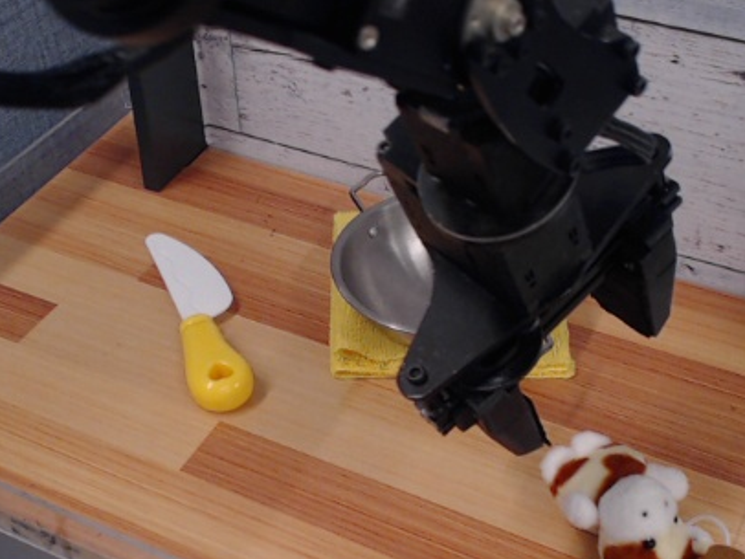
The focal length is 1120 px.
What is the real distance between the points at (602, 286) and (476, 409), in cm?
8.2
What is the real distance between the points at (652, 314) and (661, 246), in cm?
3.4
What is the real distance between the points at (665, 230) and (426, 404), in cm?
8.5
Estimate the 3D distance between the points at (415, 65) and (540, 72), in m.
0.050
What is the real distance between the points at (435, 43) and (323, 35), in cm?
2.1
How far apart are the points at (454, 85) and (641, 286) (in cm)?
14.8
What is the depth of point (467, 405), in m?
0.320
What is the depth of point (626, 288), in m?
0.350
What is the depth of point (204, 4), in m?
0.151
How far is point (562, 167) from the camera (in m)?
0.249
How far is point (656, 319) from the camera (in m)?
0.354
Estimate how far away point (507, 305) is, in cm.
30.6
